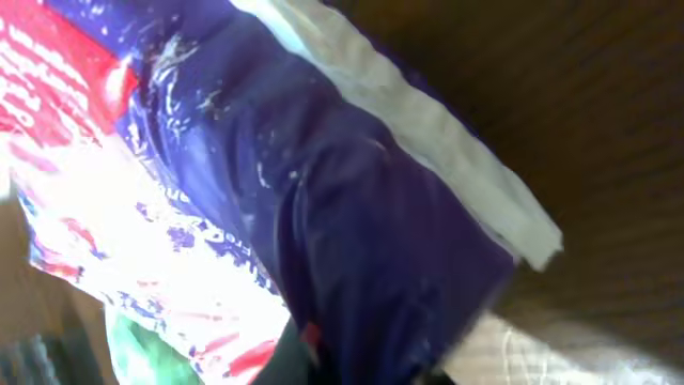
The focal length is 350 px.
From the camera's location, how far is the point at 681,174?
0.065 meters

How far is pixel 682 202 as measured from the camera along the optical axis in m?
0.066

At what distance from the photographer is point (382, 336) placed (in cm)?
6.5

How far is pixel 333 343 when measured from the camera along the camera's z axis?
64mm

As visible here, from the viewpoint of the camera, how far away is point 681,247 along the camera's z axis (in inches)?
2.65

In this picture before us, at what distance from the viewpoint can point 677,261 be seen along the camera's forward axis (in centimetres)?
6.8
